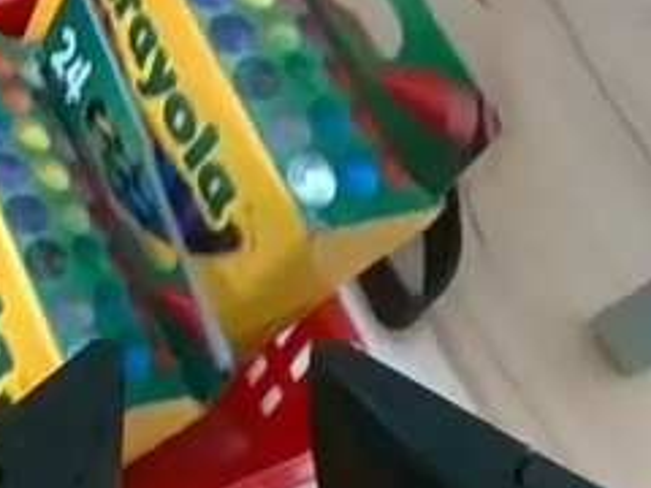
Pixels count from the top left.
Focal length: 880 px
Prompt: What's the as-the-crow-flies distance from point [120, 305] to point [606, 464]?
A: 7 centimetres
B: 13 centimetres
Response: B

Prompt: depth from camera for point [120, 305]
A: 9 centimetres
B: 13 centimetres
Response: B

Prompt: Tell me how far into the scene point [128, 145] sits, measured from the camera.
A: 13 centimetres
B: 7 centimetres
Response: A

